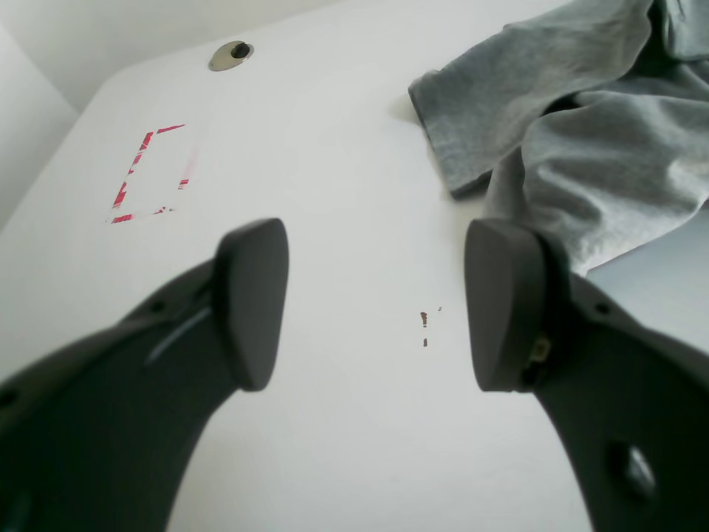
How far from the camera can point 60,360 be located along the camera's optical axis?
0.07 metres

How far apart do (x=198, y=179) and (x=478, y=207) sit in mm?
284

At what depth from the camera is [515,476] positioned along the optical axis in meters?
0.18

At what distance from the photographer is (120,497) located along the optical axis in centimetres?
6.7

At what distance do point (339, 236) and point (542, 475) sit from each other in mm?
203

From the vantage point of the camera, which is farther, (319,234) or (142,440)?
(319,234)

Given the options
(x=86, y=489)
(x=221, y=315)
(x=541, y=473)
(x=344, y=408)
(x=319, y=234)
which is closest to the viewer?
(x=86, y=489)

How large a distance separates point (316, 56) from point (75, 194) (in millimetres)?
321

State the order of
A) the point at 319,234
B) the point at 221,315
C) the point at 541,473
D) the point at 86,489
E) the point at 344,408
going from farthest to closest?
the point at 319,234 → the point at 344,408 → the point at 541,473 → the point at 221,315 → the point at 86,489

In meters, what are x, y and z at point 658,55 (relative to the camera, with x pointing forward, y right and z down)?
(0.230, 0.186, -0.129)

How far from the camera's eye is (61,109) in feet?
2.63

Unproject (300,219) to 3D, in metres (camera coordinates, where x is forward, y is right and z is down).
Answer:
(0.334, -0.043, -0.038)

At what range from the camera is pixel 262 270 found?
10.2 cm

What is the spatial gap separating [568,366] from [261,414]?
0.20 m

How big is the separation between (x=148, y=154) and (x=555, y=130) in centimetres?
43.7

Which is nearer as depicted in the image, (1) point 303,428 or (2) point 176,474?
(2) point 176,474

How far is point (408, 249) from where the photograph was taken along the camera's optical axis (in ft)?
0.92

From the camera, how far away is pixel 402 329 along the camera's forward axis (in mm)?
244

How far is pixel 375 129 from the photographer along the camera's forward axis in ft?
1.23

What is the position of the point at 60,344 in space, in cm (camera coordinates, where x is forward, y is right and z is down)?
(33.2, -23.0, 6.2)

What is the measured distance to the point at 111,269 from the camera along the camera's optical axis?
0.37 m

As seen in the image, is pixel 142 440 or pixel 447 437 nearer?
pixel 142 440

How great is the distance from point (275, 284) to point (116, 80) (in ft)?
2.32
